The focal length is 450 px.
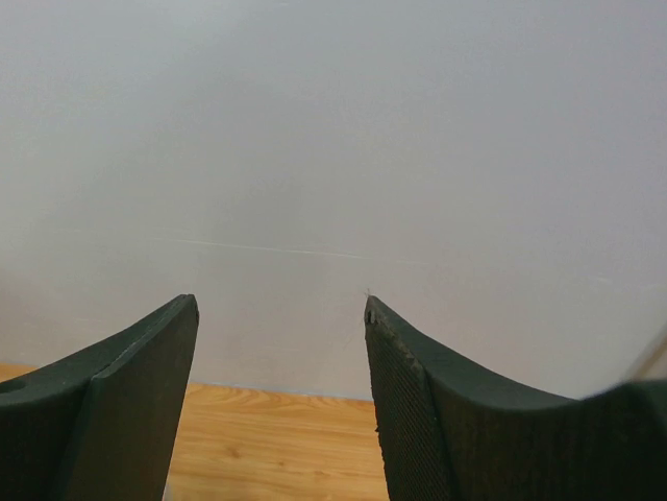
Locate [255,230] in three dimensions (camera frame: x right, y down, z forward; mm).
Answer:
(-77, -20, 434)

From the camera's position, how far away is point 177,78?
346mm

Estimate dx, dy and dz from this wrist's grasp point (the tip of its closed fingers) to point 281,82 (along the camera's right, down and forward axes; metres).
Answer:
(-0.022, -0.150, 0.201)

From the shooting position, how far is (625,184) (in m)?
0.402

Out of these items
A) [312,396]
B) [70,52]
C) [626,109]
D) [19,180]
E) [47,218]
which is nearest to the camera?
[70,52]

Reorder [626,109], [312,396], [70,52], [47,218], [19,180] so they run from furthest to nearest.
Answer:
[312,396], [47,218], [19,180], [626,109], [70,52]

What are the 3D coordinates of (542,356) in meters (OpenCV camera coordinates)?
(0.239, 0.122, 0.538)

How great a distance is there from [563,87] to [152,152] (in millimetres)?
337

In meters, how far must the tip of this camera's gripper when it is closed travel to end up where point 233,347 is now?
0.414

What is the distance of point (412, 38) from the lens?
330mm

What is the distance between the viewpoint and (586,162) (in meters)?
0.390

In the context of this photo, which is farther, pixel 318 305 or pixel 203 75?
pixel 318 305

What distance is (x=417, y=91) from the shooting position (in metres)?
0.354

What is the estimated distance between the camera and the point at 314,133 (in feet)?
1.227

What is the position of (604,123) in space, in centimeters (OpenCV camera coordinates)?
(21.2, -10.0, 36.9)

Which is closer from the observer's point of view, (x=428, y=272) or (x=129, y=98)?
(x=129, y=98)

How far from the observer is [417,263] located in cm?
45.6

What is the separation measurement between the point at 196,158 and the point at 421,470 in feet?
1.176

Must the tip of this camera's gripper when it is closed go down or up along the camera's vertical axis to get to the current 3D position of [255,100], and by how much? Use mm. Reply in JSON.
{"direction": "up", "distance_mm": 140}

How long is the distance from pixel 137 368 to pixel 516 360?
0.528 m

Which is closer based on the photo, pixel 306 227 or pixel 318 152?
pixel 318 152

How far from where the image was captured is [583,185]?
403 millimetres

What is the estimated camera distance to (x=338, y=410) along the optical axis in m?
0.577

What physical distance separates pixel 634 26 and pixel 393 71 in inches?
6.48

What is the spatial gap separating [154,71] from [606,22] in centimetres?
33.1

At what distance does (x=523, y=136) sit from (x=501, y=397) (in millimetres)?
351

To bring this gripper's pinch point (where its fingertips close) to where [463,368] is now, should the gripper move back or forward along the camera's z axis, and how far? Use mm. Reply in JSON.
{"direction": "back", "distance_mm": 58}
